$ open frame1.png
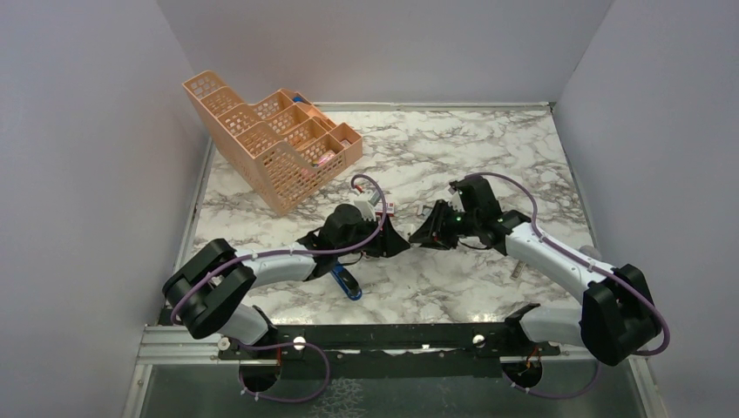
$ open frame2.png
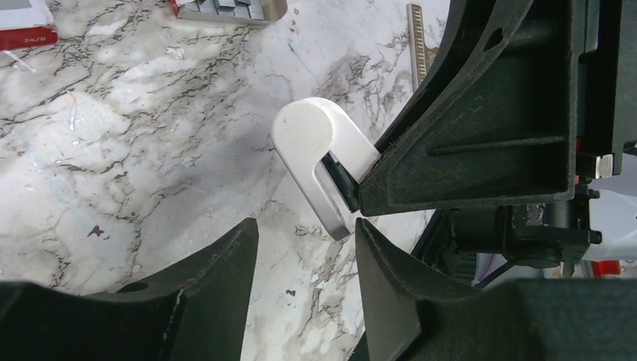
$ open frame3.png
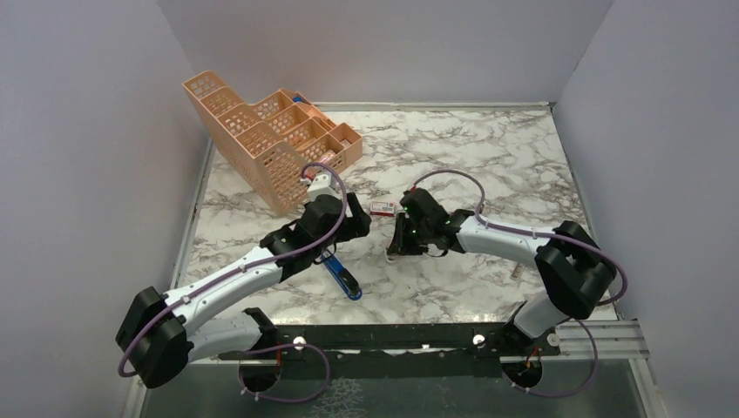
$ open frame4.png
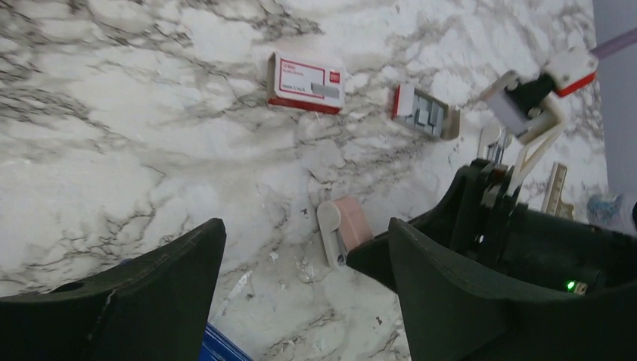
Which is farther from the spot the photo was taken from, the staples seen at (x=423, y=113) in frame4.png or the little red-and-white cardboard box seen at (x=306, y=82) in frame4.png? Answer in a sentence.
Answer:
Of the staples seen at (x=423, y=113) in frame4.png and the little red-and-white cardboard box seen at (x=306, y=82) in frame4.png, the more distant from the viewpoint is the staples.
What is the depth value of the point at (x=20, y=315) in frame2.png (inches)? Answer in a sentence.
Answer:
Along the camera's viewing axis, the point at (x=20, y=315) in frame2.png is 1.3 inches out.
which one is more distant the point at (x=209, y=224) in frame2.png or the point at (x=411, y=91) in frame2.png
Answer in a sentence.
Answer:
Comparing the point at (x=209, y=224) in frame2.png with the point at (x=411, y=91) in frame2.png, the object at greater depth is the point at (x=411, y=91) in frame2.png.
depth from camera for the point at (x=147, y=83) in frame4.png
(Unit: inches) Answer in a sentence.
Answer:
Looking through the camera, the point at (x=147, y=83) in frame4.png is about 9.4 inches away.
